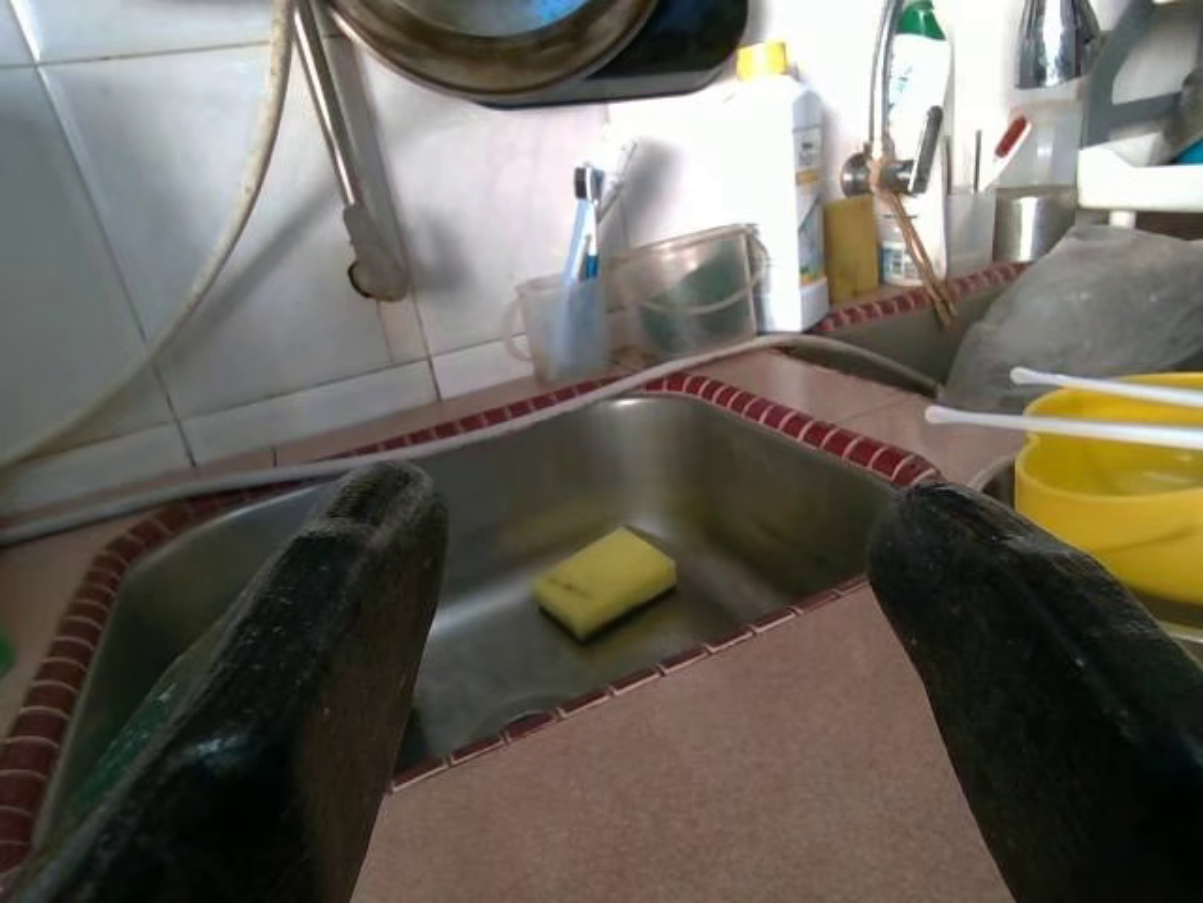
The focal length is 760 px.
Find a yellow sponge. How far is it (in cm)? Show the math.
Location: (615, 574)
Endpoints: (550, 614), (657, 551)
Span in pixels = sqrt((657 - 550)**2 + (614 - 551)**2) = 124 px
Physical span ~ 9.6 cm
Distance = focal length * physical span / span in pixels = 760 * 9.6 / 124 = 58.8 cm
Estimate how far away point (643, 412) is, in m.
0.588
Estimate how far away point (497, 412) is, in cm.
57.7
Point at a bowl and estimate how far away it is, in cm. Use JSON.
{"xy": [1124, 503], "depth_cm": 20.9}
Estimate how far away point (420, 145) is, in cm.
56.8
